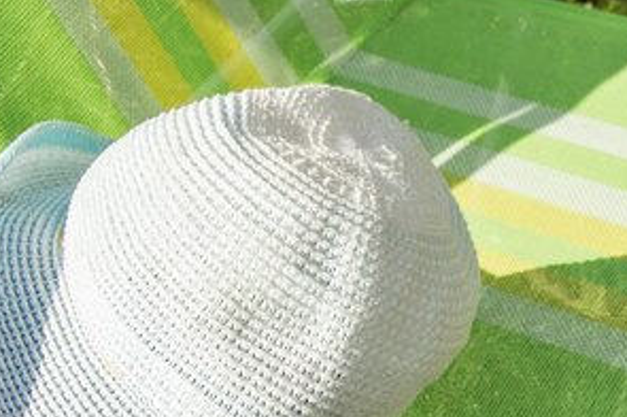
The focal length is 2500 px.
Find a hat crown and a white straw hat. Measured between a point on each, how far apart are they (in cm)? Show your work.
Hat crown: pixel (273, 277), depth ≈ 122.1 cm
White straw hat: pixel (213, 375), depth ≈ 121.9 cm
Offset in the image plane ≈ 5.6 cm
Depth offset = 122.1 − 121.9 = 0.2 cm
Total distance = √(offset in the image plane² + depth offset²) = √(5.6² + 0.2²) = 5.6 cm
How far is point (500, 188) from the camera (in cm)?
170.8
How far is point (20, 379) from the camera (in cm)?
124.5
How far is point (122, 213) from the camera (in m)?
1.246
